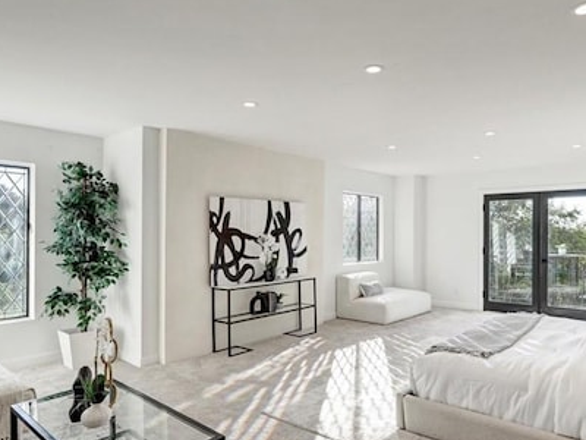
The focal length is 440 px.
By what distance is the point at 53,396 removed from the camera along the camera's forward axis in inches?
106

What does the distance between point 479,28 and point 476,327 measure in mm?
2317

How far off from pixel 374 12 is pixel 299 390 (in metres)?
2.99

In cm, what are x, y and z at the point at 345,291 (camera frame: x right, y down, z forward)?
(82, 110, 666)

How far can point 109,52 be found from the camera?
2.66 m

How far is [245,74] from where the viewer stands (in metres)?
2.93

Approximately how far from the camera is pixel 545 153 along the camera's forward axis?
5.36 meters

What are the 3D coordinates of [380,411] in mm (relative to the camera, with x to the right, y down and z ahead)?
(672, 1454, 3248)

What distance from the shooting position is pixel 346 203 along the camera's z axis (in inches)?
285

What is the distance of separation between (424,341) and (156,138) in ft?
12.6

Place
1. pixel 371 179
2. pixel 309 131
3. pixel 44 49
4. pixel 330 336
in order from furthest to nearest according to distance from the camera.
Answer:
pixel 371 179
pixel 330 336
pixel 309 131
pixel 44 49

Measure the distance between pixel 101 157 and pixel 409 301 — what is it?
4.68 metres

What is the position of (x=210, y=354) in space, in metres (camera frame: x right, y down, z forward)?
(-0.89, 1.48, 4.94)

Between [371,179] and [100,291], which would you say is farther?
[371,179]

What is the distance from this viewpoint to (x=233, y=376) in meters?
4.16

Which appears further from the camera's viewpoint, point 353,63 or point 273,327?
point 273,327

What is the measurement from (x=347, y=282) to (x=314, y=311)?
0.85m

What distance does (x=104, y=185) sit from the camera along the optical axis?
4831 millimetres

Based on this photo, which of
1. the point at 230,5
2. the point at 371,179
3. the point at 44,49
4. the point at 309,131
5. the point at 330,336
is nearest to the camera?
the point at 230,5

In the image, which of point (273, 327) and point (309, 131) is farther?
point (273, 327)

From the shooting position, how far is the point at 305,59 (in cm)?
263

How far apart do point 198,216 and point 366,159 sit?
8.44ft

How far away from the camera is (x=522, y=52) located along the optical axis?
2.37 metres
